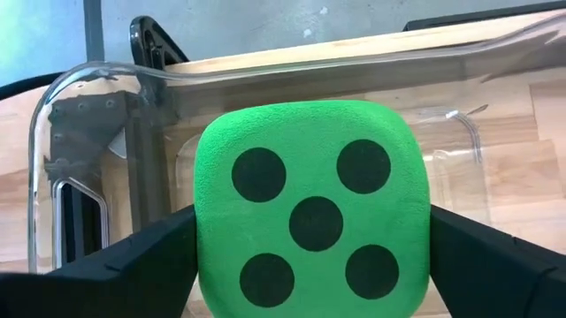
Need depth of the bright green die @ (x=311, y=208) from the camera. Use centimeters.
8.6
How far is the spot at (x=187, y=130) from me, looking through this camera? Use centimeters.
22.1
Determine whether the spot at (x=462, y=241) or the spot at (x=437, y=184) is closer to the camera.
spot at (x=462, y=241)
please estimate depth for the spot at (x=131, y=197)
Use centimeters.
20.1
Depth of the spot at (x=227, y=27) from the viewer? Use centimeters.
105.5
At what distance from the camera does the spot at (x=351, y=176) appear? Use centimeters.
8.6
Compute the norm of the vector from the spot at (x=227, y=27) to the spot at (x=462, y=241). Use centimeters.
113.5
